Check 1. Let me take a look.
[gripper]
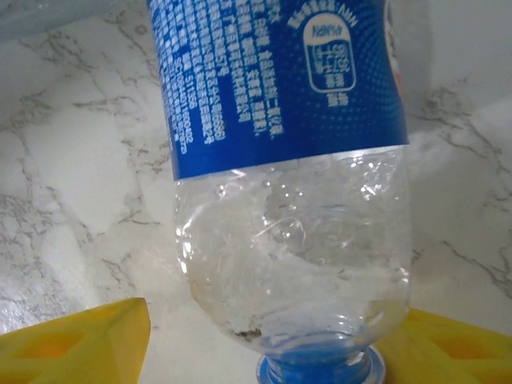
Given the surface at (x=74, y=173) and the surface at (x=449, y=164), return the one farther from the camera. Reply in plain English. It's the surface at (x=74, y=173).
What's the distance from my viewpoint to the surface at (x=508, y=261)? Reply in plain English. The surface at (x=508, y=261) sits about 93 millimetres away.
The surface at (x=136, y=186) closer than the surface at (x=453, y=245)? nope
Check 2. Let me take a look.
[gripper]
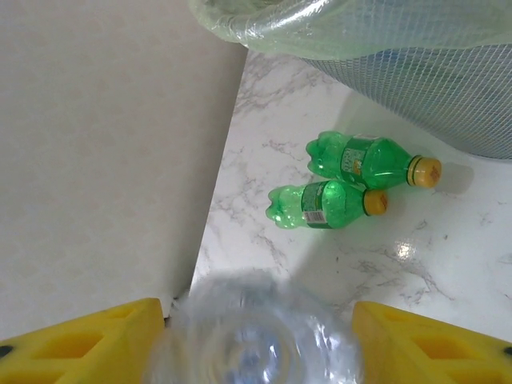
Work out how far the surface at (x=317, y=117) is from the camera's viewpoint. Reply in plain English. It's roughly 499 millimetres from the lens.
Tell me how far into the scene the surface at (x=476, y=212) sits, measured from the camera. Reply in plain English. Somewhere near 300 millimetres.
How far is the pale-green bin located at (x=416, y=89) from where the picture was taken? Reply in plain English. That's 176 millimetres.
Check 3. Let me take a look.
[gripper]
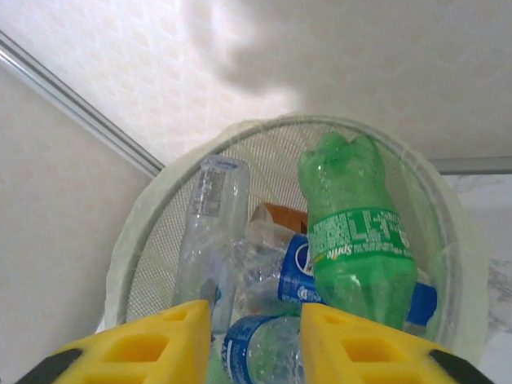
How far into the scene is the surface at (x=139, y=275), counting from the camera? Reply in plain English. About 296 millimetres.
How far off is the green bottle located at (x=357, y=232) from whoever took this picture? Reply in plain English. Looks like 185 millimetres.
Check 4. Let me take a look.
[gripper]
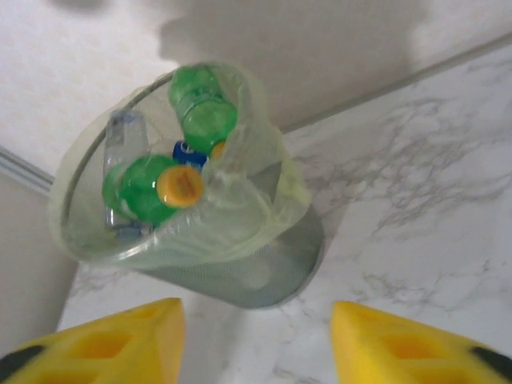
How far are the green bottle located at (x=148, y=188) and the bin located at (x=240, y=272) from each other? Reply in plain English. About 145 millimetres.
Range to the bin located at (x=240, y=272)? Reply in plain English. Close to 363 millimetres.
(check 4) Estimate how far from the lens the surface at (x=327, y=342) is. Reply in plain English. Depth: 416 millimetres.
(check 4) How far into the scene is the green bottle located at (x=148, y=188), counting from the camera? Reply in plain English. The depth is 290 millimetres.
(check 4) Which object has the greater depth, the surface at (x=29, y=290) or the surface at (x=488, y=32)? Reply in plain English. The surface at (x=29, y=290) is the more distant one.
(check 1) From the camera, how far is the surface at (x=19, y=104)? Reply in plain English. That's 135 millimetres.
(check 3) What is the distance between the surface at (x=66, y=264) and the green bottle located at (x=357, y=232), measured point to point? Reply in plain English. 711 millimetres or so.
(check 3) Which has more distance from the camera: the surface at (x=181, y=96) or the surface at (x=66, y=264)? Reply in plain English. The more distant is the surface at (x=66, y=264).
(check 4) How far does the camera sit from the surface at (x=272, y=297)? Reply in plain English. 445 millimetres from the camera.
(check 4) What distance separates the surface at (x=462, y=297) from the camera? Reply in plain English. Approximately 370 millimetres.
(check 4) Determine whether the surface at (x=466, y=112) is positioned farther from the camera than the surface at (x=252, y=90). yep
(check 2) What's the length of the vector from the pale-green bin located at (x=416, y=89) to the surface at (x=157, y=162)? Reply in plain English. Best guess: 598 millimetres.
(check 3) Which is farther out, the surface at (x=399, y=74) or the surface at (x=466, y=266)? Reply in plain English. It's the surface at (x=399, y=74).
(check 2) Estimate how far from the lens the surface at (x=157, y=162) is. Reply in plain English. It's 689 millimetres away.
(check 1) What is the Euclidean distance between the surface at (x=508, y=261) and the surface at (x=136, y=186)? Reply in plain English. It's about 127 millimetres.
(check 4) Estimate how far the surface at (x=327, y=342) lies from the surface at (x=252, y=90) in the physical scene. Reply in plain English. That's roughly 333 millimetres.
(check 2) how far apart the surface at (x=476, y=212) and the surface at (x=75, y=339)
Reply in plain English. 342 millimetres or so.
